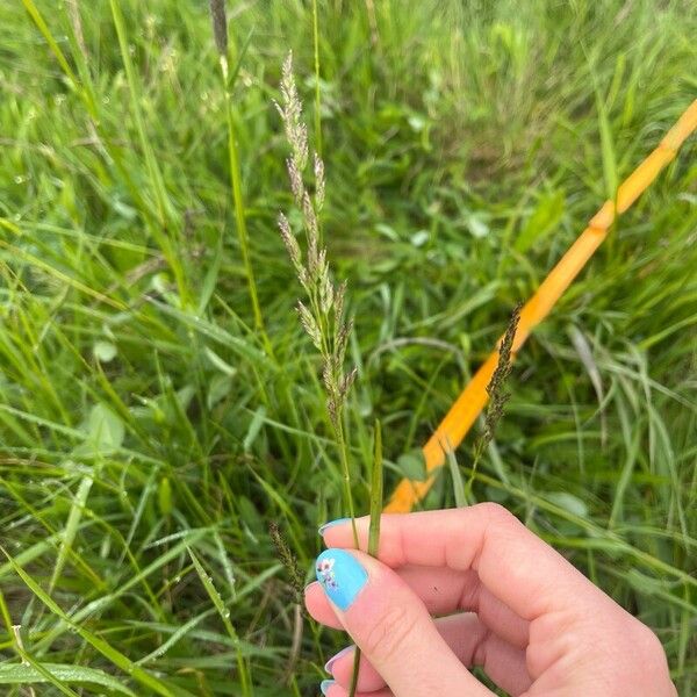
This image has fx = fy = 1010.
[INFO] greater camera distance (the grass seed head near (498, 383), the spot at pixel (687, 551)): the spot at pixel (687, 551)
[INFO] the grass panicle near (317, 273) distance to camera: 283 mm
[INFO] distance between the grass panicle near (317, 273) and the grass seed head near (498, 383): 67 mm
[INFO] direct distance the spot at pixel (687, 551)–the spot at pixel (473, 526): 119 mm
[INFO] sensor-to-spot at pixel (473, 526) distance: 362 mm
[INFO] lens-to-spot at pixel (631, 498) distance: 450 mm
